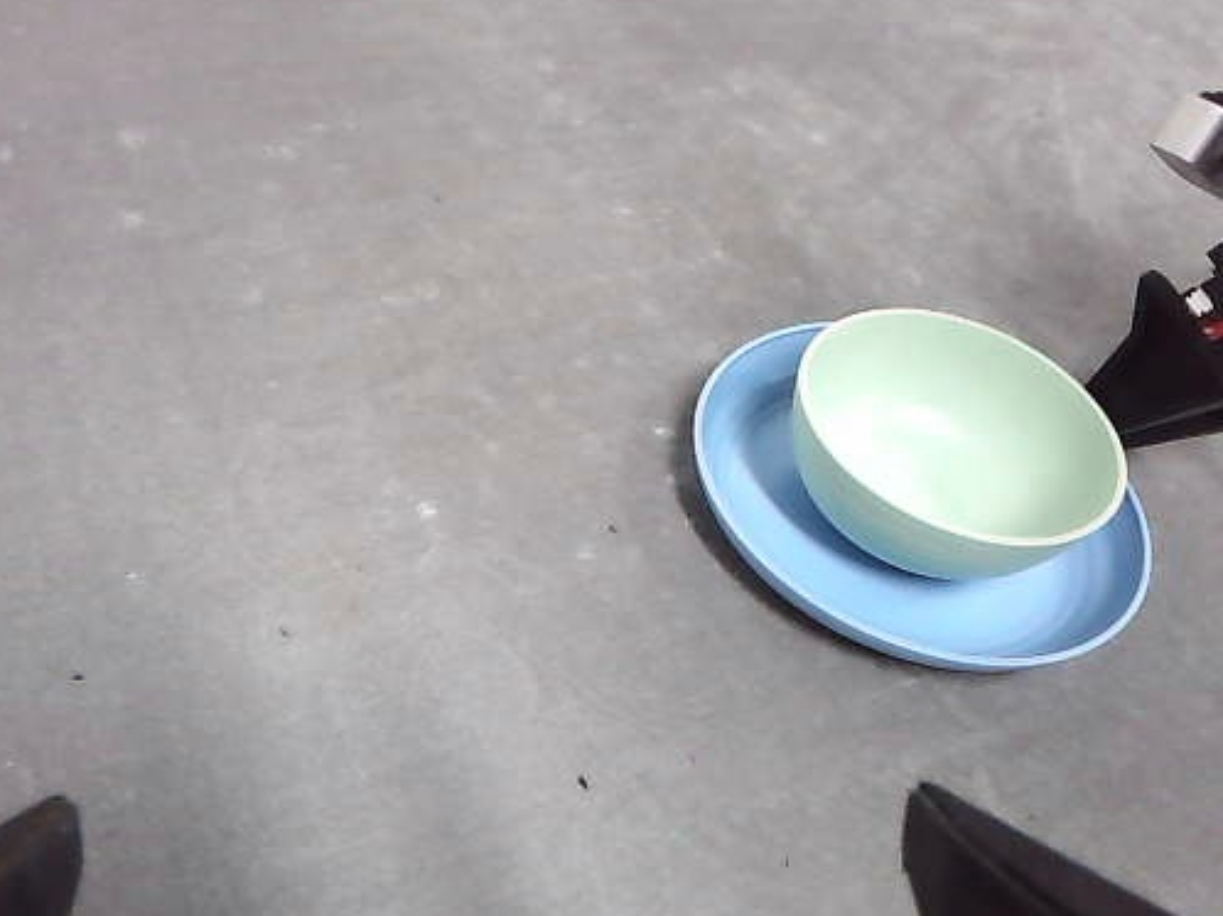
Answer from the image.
Input: Would you mind estimating how wide the bowl is?
A: 28.9cm
B: 137.9cm
C: 13.2cm
D: 63.1cm
Output: C
